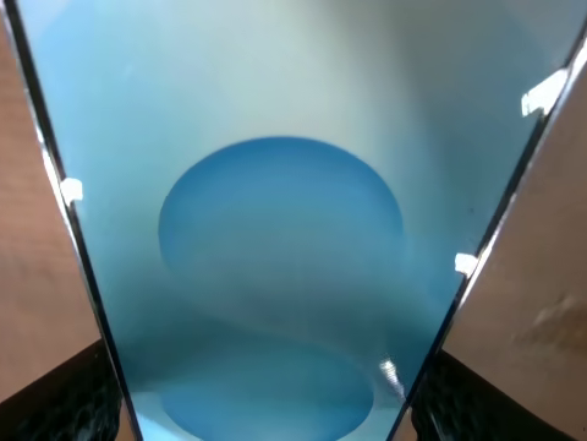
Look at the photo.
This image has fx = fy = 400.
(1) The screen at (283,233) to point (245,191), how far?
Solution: 0.9 cm
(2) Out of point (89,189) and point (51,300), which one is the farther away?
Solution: point (51,300)
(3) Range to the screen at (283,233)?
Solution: 6.4 cm
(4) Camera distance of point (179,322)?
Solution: 7.5 cm
